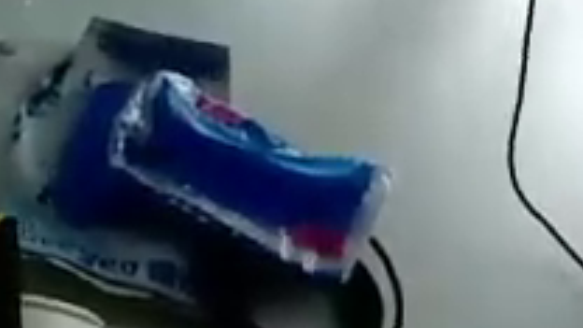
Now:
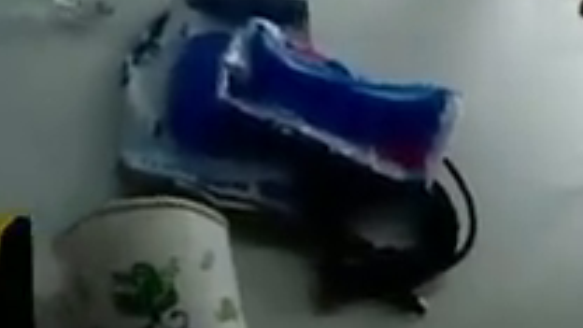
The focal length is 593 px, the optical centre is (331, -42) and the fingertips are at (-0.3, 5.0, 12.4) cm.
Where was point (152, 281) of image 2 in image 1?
out of view
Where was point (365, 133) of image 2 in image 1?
[277, 213]
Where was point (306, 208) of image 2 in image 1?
[203, 297]
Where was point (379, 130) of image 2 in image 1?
[293, 210]
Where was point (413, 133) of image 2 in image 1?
[331, 215]
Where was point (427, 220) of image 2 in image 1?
[346, 309]
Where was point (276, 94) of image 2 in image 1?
[178, 162]
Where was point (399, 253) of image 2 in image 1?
out of view
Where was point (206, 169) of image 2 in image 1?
[91, 245]
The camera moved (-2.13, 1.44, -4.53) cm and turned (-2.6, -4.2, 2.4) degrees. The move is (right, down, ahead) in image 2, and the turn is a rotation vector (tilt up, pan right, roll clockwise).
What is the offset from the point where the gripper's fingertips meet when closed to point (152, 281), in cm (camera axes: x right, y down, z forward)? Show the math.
In image 1: out of view, so can't triangulate
Estimated depth: about 17.5 cm
Right of the camera: about -6.1 cm
Down from the camera: about 11.1 cm
From the fingertips = (right, down, depth) - fingertips = (-6.1, 11.1, 17.5) - (-0.3, 5.0, 12.4) = (-5.8, 6.1, 5.1) cm
Is that point where the fingertips would close? no
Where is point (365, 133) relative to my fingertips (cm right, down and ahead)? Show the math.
In image 1: (277, 213)
Lens distortion: too large to triangulate
Estimated depth: about 32.0 cm
Right of the camera: about 1.9 cm
Down from the camera: about 9.7 cm
From the fingertips = (right, down, depth) - fingertips = (1.9, 9.7, 32.0) - (-0.3, 5.0, 12.4) = (2.2, 4.7, 19.6) cm
Is that point where the fingertips would close? no
